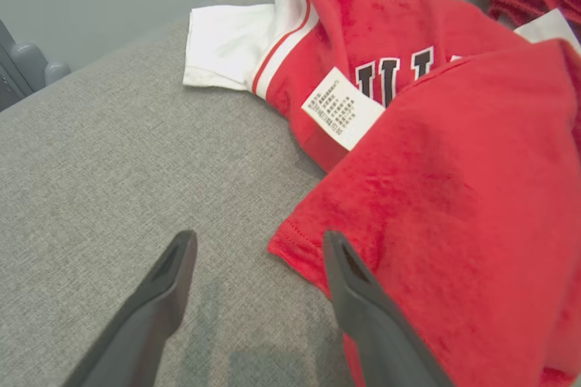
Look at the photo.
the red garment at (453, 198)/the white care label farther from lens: the white care label
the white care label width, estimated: 31 millimetres
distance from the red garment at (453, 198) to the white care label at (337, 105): 66 millimetres
